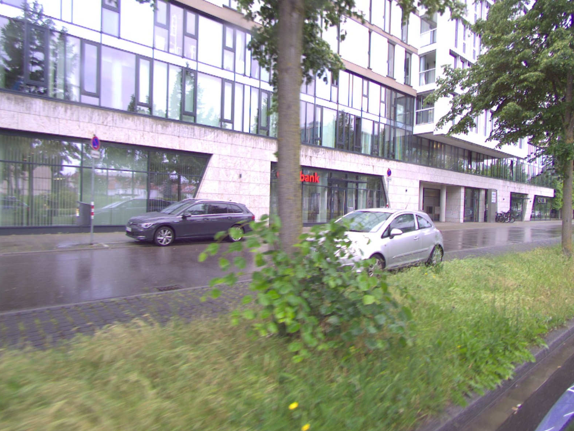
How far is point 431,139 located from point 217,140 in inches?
811

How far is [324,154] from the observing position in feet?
72.5

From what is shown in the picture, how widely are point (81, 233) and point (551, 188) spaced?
58587mm

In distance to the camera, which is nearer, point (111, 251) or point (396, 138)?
point (111, 251)

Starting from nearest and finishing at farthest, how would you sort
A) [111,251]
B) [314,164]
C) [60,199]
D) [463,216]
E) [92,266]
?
[92,266]
[111,251]
[60,199]
[314,164]
[463,216]

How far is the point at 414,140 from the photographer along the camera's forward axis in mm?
31599

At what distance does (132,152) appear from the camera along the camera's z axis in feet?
50.8

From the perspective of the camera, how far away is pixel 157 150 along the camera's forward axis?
1576 centimetres

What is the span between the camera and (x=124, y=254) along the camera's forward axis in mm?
9798

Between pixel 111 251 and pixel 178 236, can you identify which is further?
pixel 178 236

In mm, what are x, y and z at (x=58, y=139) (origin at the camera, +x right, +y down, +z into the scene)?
(-8436, -2685, 13367)

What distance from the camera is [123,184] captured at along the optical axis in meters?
15.3

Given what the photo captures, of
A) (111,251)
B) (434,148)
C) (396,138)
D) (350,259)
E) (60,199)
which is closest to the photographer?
(350,259)

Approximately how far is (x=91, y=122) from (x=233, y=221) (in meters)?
6.70

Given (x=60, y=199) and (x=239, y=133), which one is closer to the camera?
(x=60, y=199)

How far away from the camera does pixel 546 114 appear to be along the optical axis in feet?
33.5

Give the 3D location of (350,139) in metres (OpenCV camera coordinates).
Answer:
(4.18, -4.85, 23.91)

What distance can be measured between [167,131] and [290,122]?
45.1 ft

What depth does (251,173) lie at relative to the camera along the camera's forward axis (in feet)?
61.4

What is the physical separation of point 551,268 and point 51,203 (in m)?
15.2

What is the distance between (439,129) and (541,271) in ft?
79.3

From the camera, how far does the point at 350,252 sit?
695cm

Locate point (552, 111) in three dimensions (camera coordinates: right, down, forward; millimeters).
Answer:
(7467, -2816, 10168)
